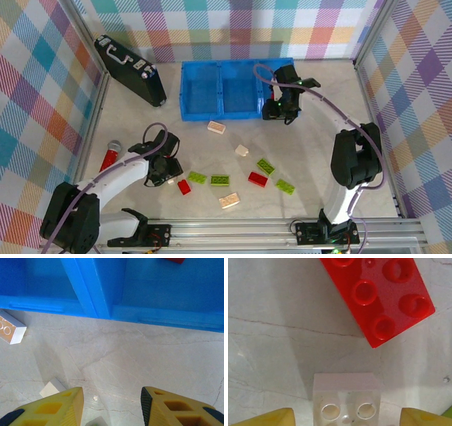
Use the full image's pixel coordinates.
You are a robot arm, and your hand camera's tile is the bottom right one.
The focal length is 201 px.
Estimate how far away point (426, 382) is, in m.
0.116
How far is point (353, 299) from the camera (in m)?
0.077
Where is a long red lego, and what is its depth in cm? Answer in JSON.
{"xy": [376, 275], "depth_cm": 7.8}
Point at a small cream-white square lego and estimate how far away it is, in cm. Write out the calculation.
Pixel: (347, 409)
Edges: (313, 411), (379, 411)
Size in pixels = 379 - 313 = 66 px
Real size: about 3.0 cm
Distance from the camera = focal length * real size / size in pixels = 201 * 3.0 / 66 = 9.1 cm
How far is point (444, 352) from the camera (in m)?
0.112
